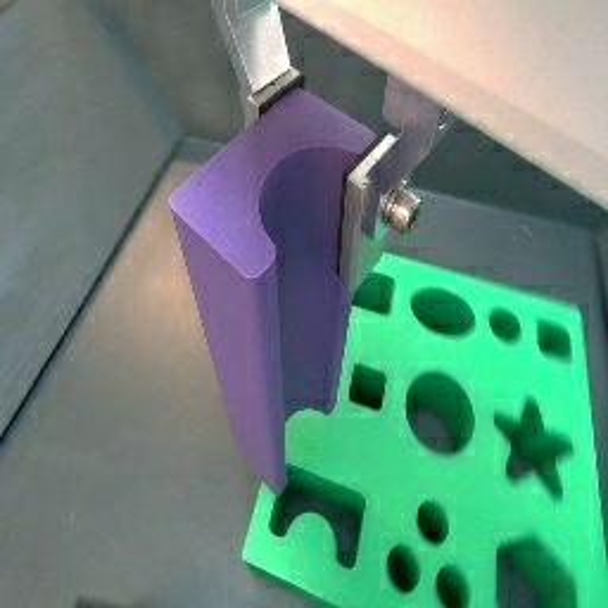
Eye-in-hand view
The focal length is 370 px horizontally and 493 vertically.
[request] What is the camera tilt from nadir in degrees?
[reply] 35
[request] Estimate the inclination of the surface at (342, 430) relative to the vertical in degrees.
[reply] 89
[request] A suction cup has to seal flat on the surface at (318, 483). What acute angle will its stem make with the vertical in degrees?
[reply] 87
